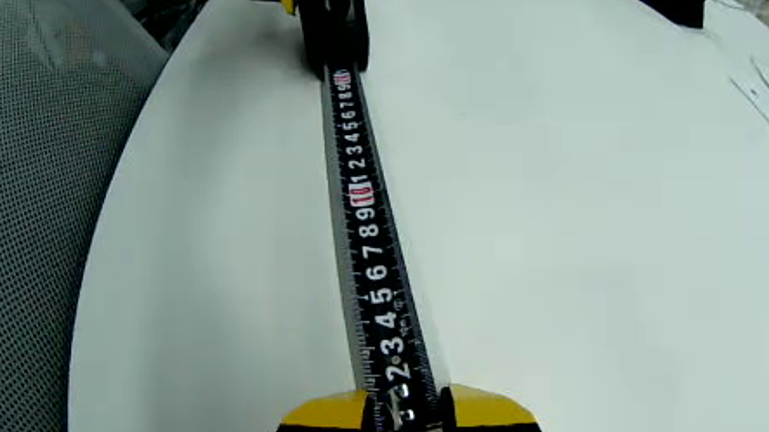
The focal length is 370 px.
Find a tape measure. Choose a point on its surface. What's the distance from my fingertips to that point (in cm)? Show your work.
Where the fingertips would meet: at (408, 387), depth: about 12.5 cm
Tape measure: at (393, 372), depth: about 12.2 cm
Forward = object depth - fingertip depth = 12.2 - 12.5 = -0.3 cm
Right of the fingertips: about -0.6 cm
Down from the fingertips: about -0.8 cm
Distance = sqrt(forward^2 + right^2 + down^2) = sqrt((-0.3)^2 + (-0.6)^2 + (-0.8)^2) = 1.0 cm
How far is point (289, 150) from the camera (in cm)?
20.0
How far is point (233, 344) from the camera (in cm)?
13.7
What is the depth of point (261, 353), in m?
0.14
